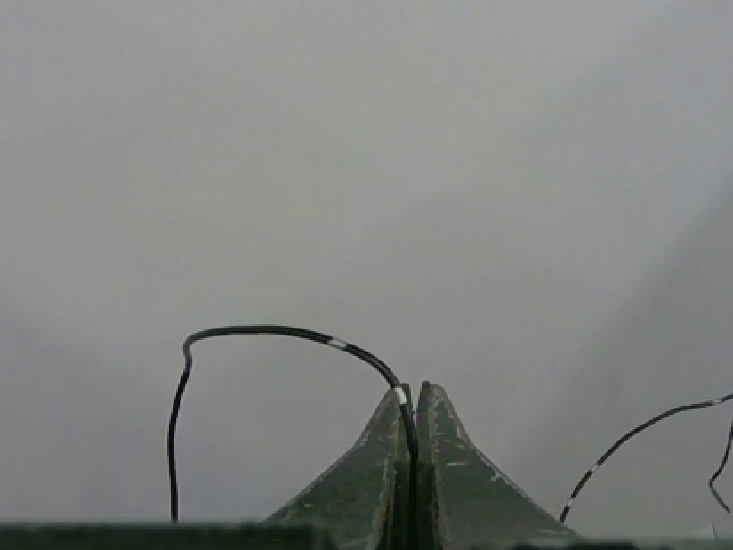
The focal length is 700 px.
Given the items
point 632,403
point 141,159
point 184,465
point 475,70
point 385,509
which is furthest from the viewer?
point 632,403

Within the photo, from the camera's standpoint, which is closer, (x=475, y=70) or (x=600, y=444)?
(x=475, y=70)

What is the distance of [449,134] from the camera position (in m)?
0.516

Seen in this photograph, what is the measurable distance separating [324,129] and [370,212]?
0.235 feet

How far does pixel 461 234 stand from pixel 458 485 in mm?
471

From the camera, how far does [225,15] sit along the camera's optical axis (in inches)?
17.55

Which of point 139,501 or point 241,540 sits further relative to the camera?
point 139,501

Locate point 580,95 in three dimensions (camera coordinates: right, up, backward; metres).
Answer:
(0.165, 0.138, -0.532)

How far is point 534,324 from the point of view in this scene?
611mm

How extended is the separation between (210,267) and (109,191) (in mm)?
84

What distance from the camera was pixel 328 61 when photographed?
0.473 meters

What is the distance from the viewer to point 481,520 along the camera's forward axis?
7.7 cm

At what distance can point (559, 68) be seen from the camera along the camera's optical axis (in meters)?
0.518

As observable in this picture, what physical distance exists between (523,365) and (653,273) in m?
0.148

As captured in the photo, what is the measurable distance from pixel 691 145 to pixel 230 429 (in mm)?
453

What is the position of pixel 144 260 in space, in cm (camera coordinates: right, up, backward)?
(-15.1, 0.9, -49.4)

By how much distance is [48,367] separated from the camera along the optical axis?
0.504 metres

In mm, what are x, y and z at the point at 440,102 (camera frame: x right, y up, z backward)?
(54, 123, -505)

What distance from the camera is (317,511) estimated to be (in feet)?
0.268

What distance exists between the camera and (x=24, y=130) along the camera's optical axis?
1.451ft

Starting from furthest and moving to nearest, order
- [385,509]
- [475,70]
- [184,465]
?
[184,465]
[475,70]
[385,509]

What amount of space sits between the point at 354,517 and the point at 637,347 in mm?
640

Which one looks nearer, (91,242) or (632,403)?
(91,242)
